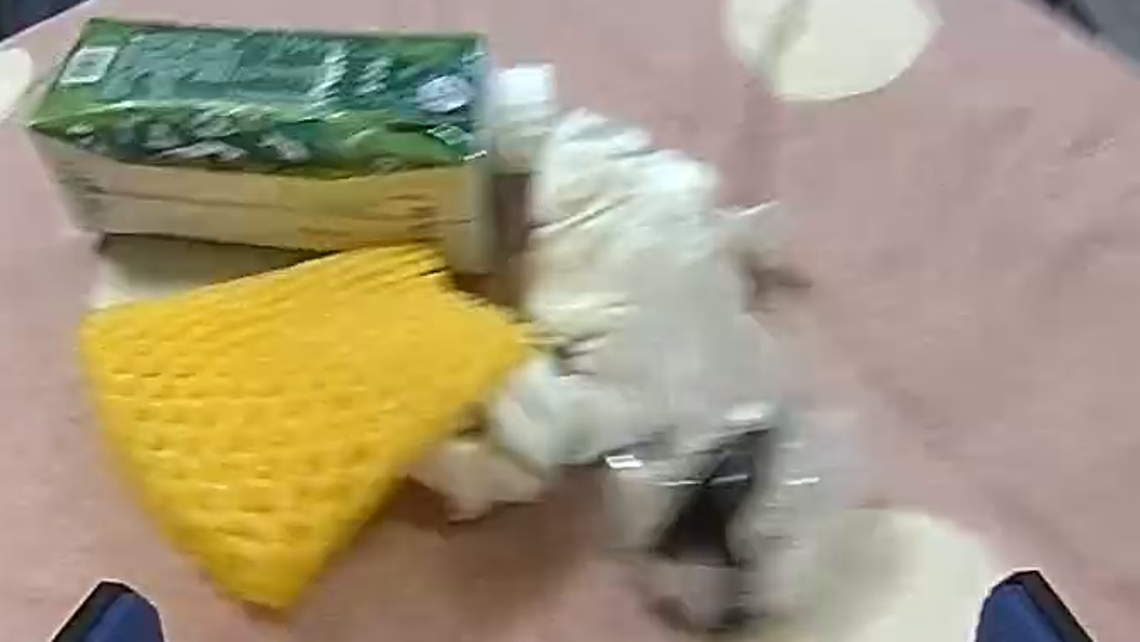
The green carton at [310, 142] measures 5.4 cm across.
